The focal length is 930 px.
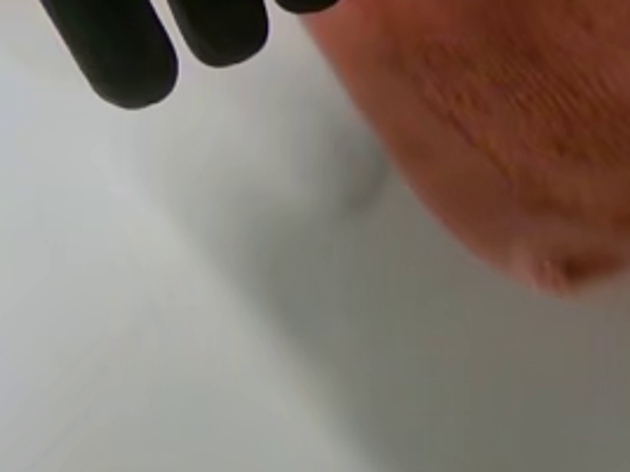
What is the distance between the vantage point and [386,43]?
20.5 centimetres

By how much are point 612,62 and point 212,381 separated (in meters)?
0.106

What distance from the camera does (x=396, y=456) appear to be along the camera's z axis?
16.9cm

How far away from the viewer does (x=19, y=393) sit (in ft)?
0.797

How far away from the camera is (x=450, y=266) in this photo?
178 mm

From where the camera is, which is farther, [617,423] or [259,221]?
[259,221]

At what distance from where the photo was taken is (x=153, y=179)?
246 millimetres

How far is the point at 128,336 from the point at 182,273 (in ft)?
0.065

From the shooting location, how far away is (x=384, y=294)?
18.4cm

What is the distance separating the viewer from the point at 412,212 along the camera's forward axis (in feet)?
0.621

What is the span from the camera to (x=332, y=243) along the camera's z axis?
198mm

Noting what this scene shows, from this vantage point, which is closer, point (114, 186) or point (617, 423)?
point (617, 423)

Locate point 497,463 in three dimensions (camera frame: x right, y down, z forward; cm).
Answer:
(3.1, 3.8, 15.7)

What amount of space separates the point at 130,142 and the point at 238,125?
1.63 inches

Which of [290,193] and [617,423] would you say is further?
[290,193]

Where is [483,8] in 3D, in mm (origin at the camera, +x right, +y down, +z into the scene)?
(36, -49, 194)

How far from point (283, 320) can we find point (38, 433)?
2.91 inches

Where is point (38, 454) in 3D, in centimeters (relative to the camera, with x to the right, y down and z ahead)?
(-6.4, 5.1, 22.9)

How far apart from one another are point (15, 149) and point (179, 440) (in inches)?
5.42

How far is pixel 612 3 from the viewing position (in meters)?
0.176

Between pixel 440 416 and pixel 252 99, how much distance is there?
0.337 ft
